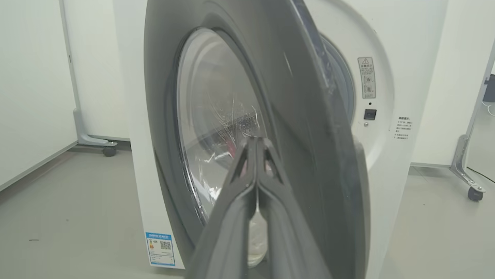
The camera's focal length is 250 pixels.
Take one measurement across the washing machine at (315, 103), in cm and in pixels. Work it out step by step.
Real size ≈ 54.5 cm
Edges: (126, 103), (424, 103)
Size in the image = 424 - 126 = 298 px
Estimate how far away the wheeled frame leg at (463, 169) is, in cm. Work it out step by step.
Real size ≈ 22.8 cm
Edges: (456, 146), (474, 200)
Size in the image = sqrt((474 - 456)^2 + (200 - 146)^2) = 57 px
Depth = focal length * real size / size in the image = 250 * 22.8 / 57 = 100.0 cm
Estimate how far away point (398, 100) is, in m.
0.453
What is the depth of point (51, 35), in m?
0.876
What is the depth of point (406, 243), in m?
0.794
